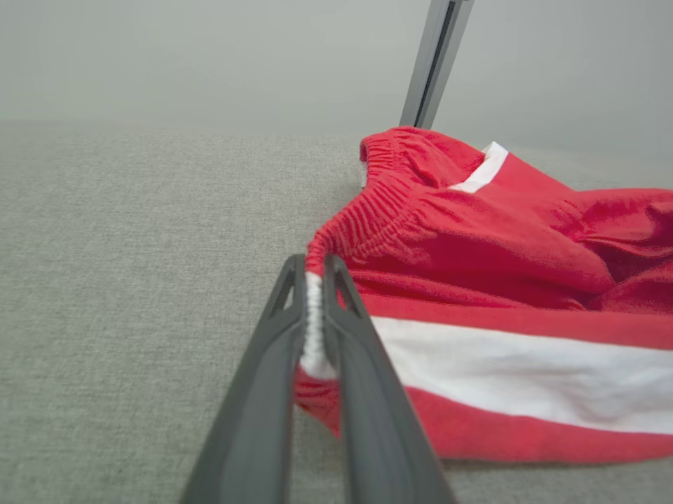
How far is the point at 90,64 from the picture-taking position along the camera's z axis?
525 mm

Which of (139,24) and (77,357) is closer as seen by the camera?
(77,357)

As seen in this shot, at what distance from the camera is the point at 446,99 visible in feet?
2.071

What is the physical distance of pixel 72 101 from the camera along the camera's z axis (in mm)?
561

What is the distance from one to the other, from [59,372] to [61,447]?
1.20 inches

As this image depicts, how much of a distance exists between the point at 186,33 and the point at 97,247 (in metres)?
0.488

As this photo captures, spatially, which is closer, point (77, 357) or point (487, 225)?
point (77, 357)

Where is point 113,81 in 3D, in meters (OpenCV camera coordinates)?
(-0.377, -0.289, 0.546)

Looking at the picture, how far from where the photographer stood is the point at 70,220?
0.640ft

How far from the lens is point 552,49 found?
580 mm

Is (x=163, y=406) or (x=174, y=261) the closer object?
(x=163, y=406)

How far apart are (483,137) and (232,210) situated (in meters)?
0.624

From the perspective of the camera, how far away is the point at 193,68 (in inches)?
21.53

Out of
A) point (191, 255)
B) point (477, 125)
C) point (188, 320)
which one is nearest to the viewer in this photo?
point (188, 320)

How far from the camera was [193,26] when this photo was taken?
50.6 centimetres

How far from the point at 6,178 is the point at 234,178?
15.9 centimetres

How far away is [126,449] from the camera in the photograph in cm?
11.6

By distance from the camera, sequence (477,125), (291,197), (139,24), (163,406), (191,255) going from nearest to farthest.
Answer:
(163,406)
(191,255)
(291,197)
(139,24)
(477,125)

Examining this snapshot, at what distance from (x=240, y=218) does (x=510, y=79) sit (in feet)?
2.044

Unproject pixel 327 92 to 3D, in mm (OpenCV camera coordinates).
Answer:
(-16, -285, 597)

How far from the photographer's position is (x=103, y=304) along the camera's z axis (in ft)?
0.509

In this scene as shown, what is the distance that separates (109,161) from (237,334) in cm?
19.8

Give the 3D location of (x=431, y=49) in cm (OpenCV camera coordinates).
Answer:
(16.3, -34.8, 57.1)
